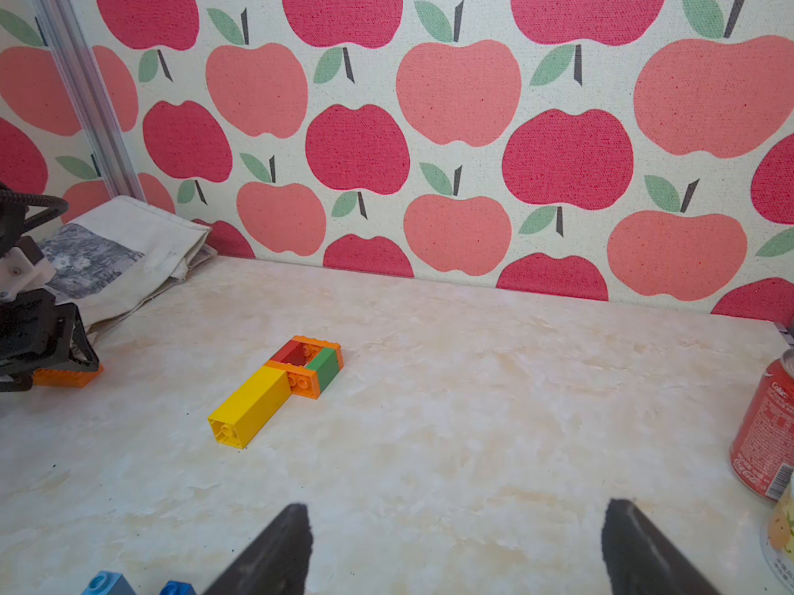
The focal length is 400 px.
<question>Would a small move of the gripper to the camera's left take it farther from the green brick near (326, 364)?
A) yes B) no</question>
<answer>B)</answer>
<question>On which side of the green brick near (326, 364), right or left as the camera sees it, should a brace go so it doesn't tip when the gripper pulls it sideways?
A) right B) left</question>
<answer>A)</answer>
